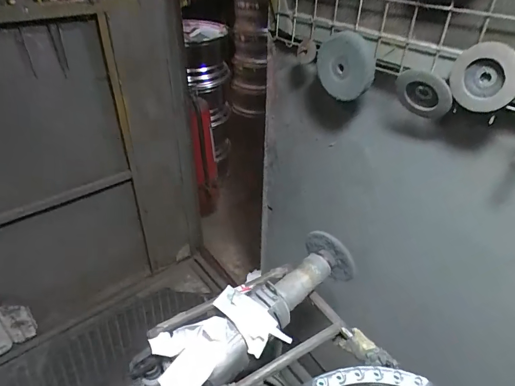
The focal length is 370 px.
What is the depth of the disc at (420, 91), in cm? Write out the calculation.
Edge pixels: (397, 94), (451, 94)
True span ≈ 9.1 cm
Apparent span = 451 - 397 = 54 px
Depth = focal length × true span / apparent span = 370 × 9.1 / 54 = 62.4 cm
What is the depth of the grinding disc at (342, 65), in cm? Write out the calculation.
Edge pixels: (345, 30), (345, 101)
True span ≈ 13.8 cm
Apparent span = 101 - 30 = 71 px
Depth = focal length × true span / apparent span = 370 × 13.8 / 71 = 71.9 cm
